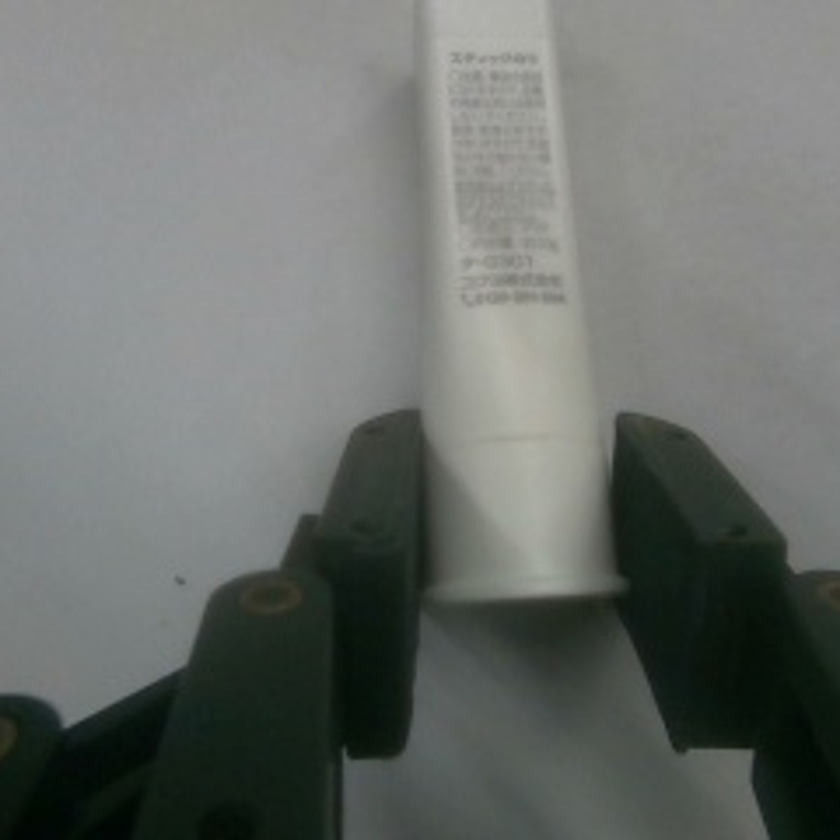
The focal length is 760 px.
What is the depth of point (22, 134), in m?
0.12
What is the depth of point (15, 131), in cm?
12.5
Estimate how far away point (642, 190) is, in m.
0.12
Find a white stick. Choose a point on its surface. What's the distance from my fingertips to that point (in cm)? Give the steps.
Where the fingertips would meet: at (509, 479), depth ~ 11.2 cm
White stick: at (498, 264), depth ~ 8.7 cm
Forward = object depth - fingertip depth = 8.7 - 11.2 = -2.5 cm
Right of the fingertips ~ -0.3 cm
Down from the fingertips ~ -2.6 cm
Total distance = sqrt(forward**2 + right**2 + down**2) = sqrt((-2.5)**2 + (-0.3)**2 + (-2.6)**2) = 3.6 cm
